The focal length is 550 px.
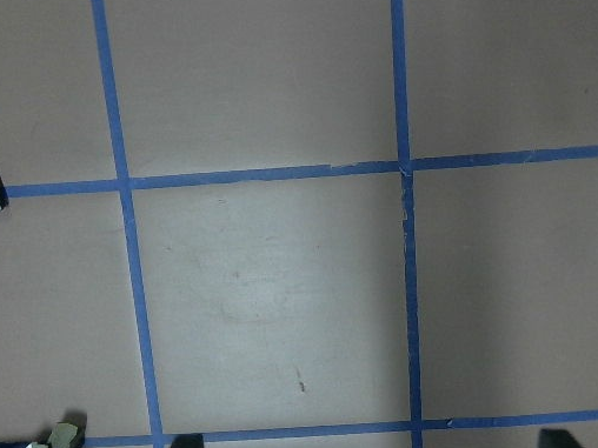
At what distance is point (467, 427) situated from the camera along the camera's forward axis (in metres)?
0.490

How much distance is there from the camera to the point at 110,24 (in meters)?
0.457

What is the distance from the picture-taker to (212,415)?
50.3 cm

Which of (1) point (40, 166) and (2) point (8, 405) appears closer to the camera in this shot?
(1) point (40, 166)

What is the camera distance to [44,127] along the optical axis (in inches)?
18.62

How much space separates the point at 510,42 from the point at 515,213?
139 mm

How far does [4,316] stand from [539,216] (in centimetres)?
48.0

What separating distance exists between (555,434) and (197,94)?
1.293ft

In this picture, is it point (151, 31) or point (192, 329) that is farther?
point (192, 329)

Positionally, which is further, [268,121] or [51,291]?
[51,291]

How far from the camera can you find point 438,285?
0.472m

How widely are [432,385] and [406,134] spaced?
0.226m

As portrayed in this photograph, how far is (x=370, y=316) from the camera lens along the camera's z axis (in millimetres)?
480

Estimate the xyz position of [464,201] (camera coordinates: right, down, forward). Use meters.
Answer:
(0.141, -0.019, 0.460)

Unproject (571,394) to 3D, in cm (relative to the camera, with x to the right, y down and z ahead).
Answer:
(24.8, 15.5, 48.0)

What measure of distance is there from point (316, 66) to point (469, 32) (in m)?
0.126

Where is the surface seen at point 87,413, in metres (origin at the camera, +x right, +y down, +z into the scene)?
(-0.196, 0.176, 0.509)

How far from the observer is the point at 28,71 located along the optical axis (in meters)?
0.467

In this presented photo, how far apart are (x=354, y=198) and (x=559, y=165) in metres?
0.174

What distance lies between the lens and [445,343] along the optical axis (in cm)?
48.0

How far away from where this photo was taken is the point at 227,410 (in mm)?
502
